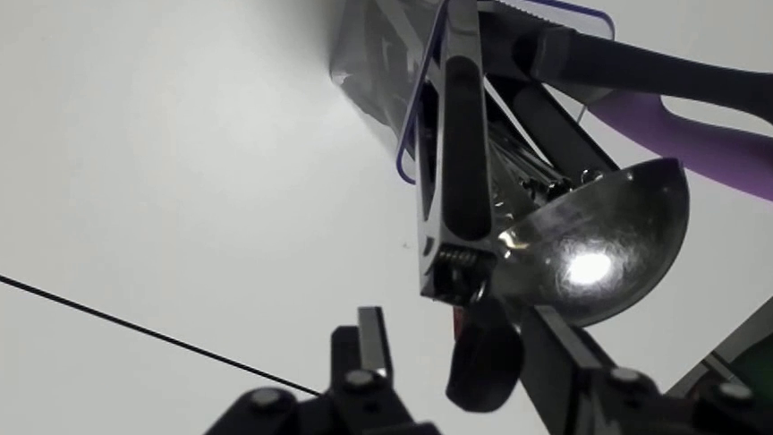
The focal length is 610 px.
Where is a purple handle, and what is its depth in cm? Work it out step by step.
Position in the image: (735, 157)
Opposite edges: (695, 171), (712, 126)
Size in the image = √((712 − 695)² + (171 − 126)²) = 48 px
Physical size ≈ 2.2 cm
Distance from the camera = focal length × physical size ÷ size in the image = 610 × 2.2 ÷ 48 = 28.0 cm
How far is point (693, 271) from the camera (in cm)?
69.7
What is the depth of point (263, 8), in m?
0.423
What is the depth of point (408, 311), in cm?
61.5
